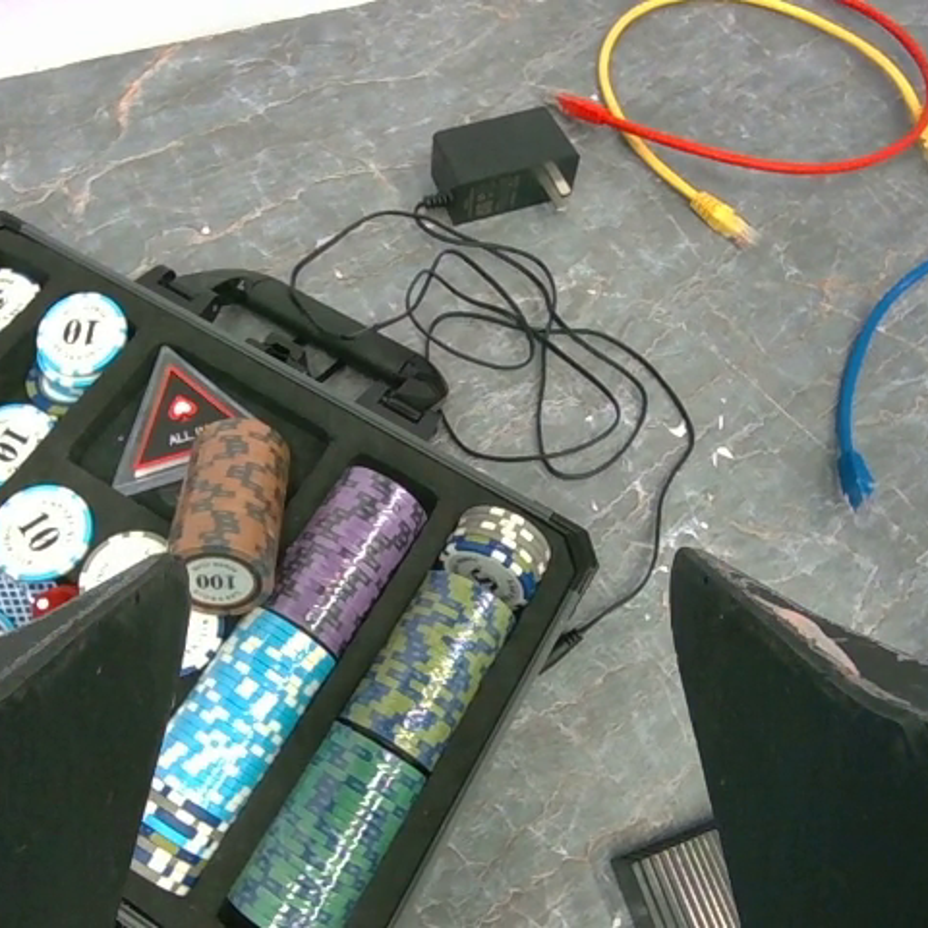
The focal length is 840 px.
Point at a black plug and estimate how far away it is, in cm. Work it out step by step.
Position in the image: (505, 159)
Endpoints: (433, 179), (575, 150)
Apparent size = √((575 − 433)² + (179 − 150)²) = 145 px
Real size ≈ 8.0 cm
Depth = focal length × real size / apparent size = 840 × 8.0 / 145 = 46.3 cm
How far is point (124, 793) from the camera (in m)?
0.12
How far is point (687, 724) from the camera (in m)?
0.36
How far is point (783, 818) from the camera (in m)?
0.10
